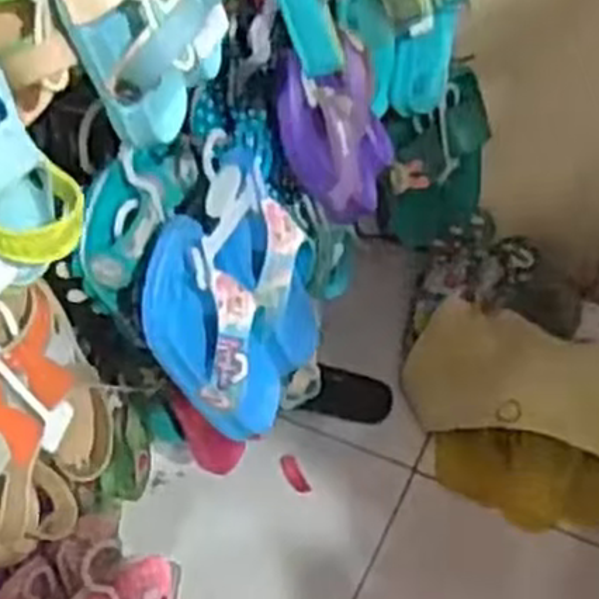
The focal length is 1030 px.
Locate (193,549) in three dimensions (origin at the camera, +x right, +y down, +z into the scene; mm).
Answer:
(-126, 296, 1188)

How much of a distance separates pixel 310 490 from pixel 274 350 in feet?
1.664

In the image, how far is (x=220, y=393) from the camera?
0.741 metres

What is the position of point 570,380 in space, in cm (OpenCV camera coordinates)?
(33.4, 10.5, 133.0)

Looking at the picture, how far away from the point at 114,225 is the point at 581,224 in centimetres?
89.0

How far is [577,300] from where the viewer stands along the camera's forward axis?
1491 mm

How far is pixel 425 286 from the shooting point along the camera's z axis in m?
1.456

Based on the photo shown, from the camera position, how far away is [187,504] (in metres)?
1.235

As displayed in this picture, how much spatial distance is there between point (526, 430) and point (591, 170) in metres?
0.364

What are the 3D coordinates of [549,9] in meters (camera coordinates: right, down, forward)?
(0.279, -0.326, 1.257)

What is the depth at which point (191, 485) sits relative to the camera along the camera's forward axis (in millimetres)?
1255

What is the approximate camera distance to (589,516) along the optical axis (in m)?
1.253

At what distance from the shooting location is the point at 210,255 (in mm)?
723

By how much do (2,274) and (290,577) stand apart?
82.1 cm

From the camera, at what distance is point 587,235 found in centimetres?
146.8

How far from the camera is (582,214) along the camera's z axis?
57.17 inches
